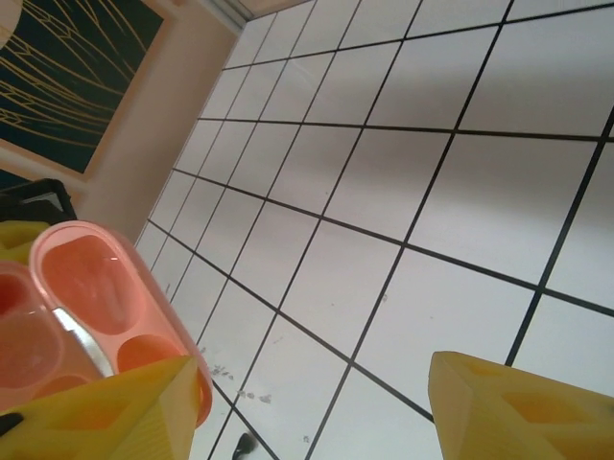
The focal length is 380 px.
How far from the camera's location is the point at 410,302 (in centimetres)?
27.7

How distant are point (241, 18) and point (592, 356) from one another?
0.763 meters

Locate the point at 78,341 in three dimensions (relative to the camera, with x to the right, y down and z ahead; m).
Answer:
(-0.055, 0.026, 0.090)

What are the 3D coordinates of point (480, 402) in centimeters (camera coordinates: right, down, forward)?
(3.1, 3.0, 6.6)

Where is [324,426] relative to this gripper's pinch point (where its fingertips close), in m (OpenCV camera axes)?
(0.012, 0.113, 0.194)

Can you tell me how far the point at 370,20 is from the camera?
17.00 inches

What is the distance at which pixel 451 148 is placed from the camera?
11.78 inches

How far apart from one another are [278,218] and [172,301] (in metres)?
0.207

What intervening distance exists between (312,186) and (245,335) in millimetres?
168

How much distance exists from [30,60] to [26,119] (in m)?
0.087

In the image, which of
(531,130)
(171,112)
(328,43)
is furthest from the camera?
(171,112)

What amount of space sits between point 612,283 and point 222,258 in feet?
1.233

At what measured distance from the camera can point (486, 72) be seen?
0.990 feet

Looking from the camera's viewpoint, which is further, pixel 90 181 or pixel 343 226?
pixel 90 181

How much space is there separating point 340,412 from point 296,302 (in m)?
0.105

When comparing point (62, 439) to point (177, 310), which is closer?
point (62, 439)

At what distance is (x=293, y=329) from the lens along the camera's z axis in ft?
1.132

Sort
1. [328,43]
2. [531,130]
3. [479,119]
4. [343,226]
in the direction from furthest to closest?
[328,43]
[343,226]
[479,119]
[531,130]

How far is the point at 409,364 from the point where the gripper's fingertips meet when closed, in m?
0.190

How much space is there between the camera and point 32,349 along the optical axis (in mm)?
89

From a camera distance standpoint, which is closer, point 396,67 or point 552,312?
point 552,312

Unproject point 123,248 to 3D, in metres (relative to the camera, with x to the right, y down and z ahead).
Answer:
(-0.042, 0.003, 0.087)

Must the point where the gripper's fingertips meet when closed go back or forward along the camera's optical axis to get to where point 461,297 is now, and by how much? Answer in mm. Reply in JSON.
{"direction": "forward", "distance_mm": 160}

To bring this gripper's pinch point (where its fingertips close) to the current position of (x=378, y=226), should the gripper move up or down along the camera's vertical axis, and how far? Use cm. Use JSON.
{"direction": "up", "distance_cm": 4.1}

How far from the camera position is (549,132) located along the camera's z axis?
9.91 inches

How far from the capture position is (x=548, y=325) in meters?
0.214

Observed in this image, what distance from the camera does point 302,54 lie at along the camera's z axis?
509 millimetres
